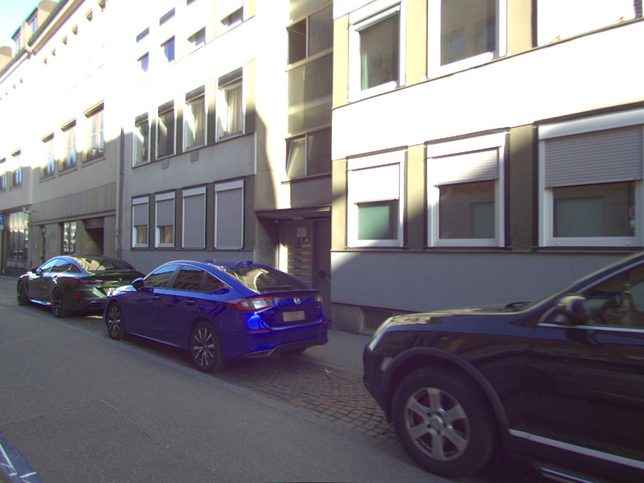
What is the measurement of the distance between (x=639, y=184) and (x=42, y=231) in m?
23.5

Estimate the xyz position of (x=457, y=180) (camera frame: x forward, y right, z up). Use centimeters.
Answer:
(618, 206, 90)

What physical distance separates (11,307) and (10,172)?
1773 cm

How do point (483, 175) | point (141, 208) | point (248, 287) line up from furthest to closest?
point (141, 208) → point (483, 175) → point (248, 287)

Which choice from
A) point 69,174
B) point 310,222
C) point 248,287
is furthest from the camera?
point 69,174

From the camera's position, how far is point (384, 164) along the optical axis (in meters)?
7.00

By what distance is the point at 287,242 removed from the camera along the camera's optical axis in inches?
379

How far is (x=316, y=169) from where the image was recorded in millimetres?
10839

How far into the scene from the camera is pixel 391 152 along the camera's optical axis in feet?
22.7

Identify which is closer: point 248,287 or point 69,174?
point 248,287

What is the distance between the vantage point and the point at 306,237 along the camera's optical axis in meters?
9.22

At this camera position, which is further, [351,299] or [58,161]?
[58,161]

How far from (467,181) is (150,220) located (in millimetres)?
9827

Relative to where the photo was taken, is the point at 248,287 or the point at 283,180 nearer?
the point at 248,287

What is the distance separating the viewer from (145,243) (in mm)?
12511

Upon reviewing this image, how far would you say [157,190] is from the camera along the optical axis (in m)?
12.2

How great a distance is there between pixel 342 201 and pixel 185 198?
18.2 ft

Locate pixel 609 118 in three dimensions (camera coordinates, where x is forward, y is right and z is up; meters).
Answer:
(4.98, 3.52, 1.46)

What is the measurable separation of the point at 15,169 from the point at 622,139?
29.5m

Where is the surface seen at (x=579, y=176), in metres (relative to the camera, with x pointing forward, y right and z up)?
(5.15, 3.26, 0.80)

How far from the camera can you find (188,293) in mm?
5482

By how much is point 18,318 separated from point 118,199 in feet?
19.6

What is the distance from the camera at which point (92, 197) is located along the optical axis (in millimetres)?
15736
